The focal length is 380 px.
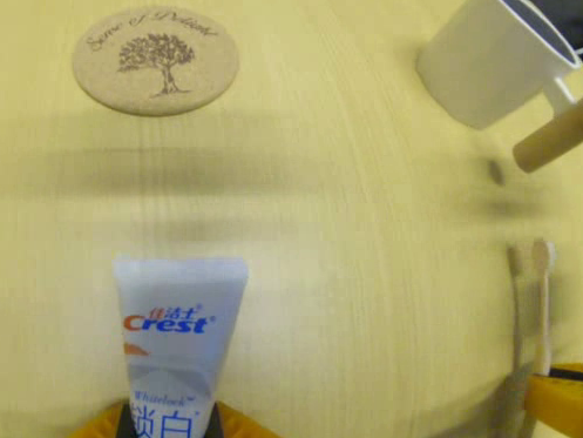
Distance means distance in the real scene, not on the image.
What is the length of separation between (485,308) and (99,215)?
0.232m

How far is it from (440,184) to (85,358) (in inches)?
8.87

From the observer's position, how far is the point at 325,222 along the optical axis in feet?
0.623

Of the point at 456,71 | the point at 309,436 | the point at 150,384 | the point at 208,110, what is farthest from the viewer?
the point at 456,71

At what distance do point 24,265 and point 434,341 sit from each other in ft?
0.714

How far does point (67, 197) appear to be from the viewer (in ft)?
0.497

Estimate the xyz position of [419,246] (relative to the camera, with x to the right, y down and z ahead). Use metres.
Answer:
(0.074, 0.016, 0.206)

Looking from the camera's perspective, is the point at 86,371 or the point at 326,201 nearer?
the point at 86,371

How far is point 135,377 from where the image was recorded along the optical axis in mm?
105

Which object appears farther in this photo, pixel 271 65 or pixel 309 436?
pixel 271 65

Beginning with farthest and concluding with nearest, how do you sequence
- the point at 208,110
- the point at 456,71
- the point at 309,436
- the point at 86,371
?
the point at 456,71 → the point at 208,110 → the point at 309,436 → the point at 86,371

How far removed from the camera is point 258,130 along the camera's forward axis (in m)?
0.195

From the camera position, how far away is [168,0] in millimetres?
214

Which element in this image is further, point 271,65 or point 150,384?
point 271,65

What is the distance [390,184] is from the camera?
21.2cm

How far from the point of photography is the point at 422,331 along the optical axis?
7.56 inches

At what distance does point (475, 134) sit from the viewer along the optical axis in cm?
26.0

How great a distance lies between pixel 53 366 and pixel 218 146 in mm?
145

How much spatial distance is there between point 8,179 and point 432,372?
0.835 feet

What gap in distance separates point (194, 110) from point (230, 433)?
0.568 feet

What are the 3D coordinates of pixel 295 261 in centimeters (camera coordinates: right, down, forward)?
(0.2, 2.2, 17.8)

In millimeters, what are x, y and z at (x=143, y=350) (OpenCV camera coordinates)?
(-45, 48, 105)

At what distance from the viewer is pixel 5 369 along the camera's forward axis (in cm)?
11.7
